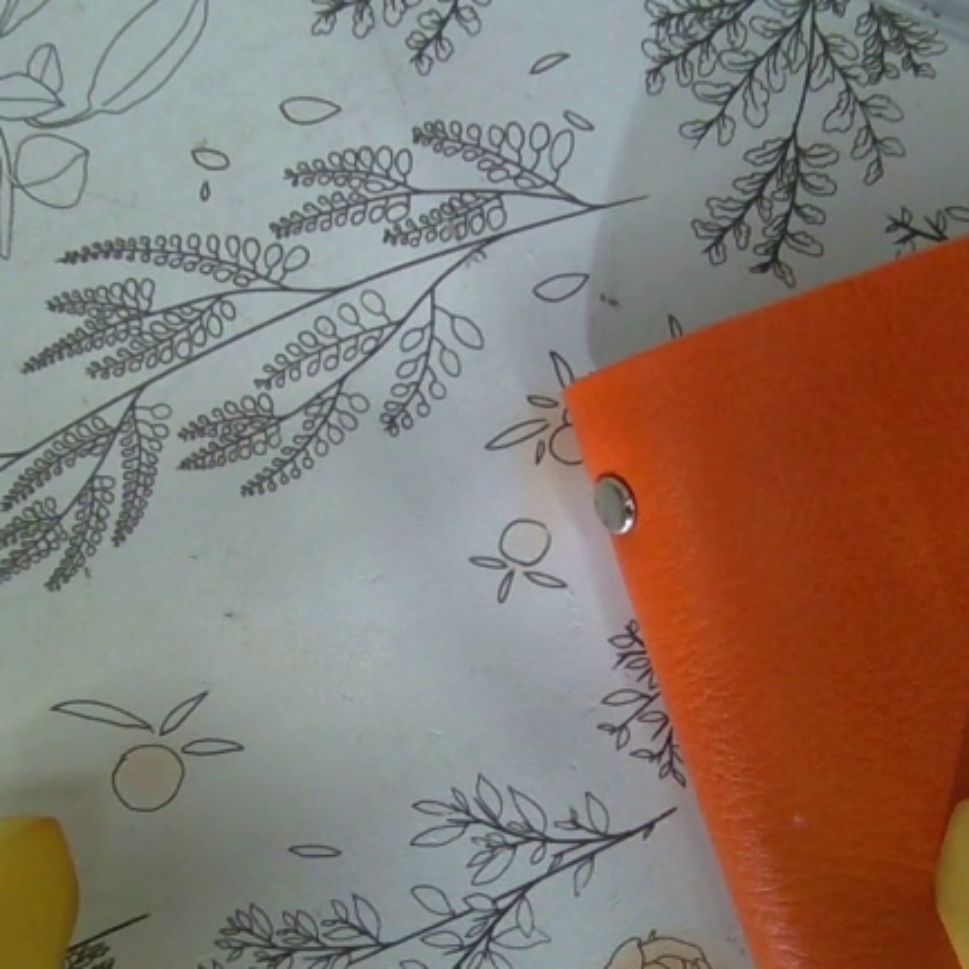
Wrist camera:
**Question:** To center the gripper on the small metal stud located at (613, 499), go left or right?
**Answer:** Right!

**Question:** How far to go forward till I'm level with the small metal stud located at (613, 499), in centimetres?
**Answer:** Looks like 1.7 centimetres.

